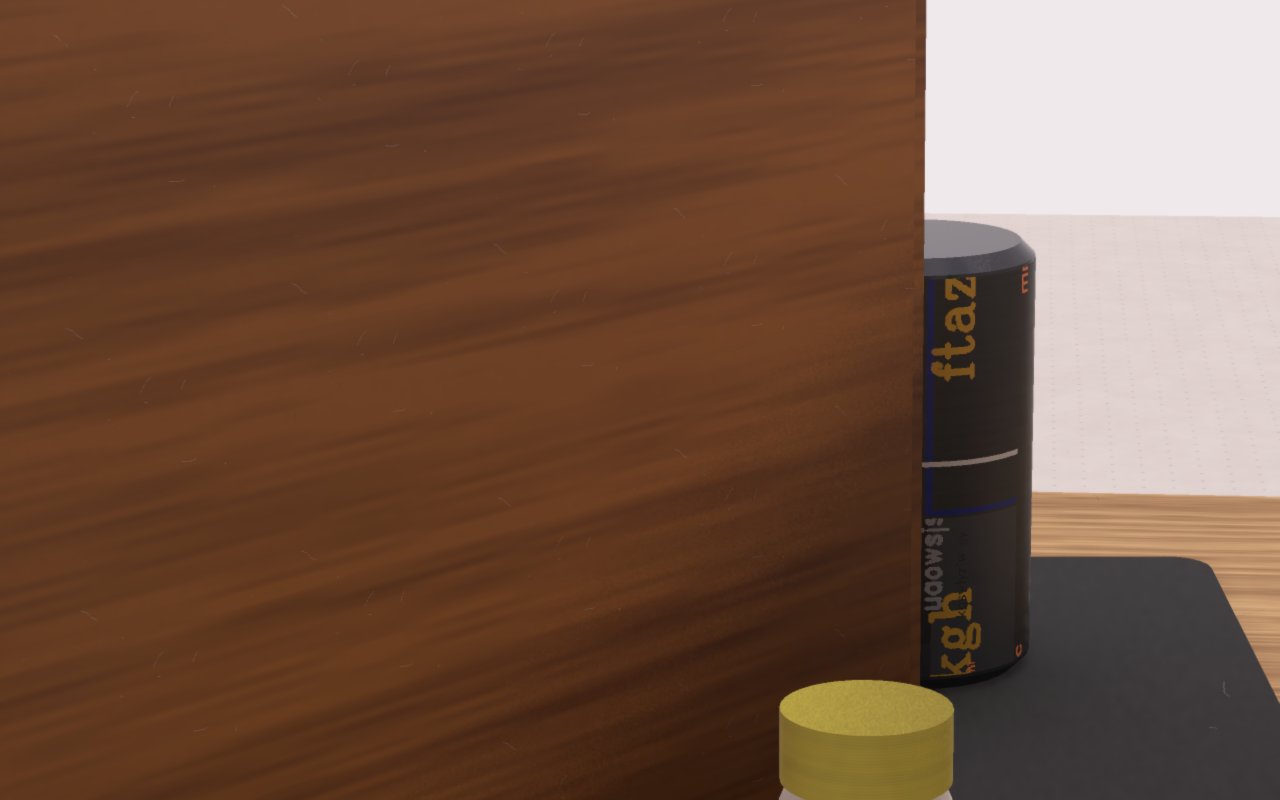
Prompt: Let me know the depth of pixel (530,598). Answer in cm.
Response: 74

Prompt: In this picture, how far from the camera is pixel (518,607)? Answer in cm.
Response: 74

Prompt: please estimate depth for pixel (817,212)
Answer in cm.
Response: 79

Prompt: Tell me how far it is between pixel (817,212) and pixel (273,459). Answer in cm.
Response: 17

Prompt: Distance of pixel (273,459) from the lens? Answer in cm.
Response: 68

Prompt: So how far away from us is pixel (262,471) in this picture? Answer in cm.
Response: 68

